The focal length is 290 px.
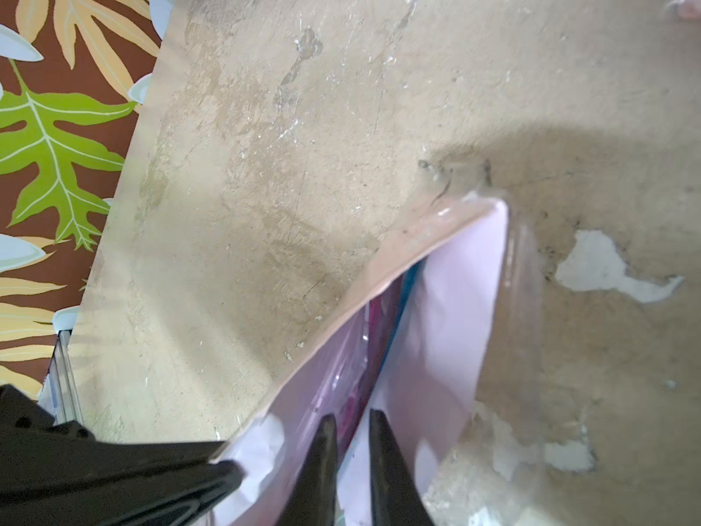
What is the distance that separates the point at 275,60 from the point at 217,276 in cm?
17.1

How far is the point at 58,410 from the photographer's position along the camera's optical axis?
44.4cm

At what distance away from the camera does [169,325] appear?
11.04 inches

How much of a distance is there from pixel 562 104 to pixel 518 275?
0.065 metres

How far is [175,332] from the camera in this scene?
0.271 meters

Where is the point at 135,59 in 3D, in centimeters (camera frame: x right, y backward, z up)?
(-33.3, -45.3, 29.3)

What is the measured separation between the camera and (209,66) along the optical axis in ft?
1.032

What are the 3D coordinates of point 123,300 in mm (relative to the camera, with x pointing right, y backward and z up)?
(-280, -362, -44)

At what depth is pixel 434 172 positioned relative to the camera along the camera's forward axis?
14.3 centimetres

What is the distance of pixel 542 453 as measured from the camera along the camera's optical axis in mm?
103

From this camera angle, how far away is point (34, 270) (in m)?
0.457

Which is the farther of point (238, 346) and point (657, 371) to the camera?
point (238, 346)

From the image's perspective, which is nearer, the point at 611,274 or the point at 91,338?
the point at 611,274

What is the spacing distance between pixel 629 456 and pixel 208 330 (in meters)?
0.250

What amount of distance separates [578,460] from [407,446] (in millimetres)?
56

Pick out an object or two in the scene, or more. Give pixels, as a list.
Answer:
- lilac inner sheet (445, 319)
- ruler (386, 300)

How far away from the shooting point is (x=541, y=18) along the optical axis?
12.5 cm
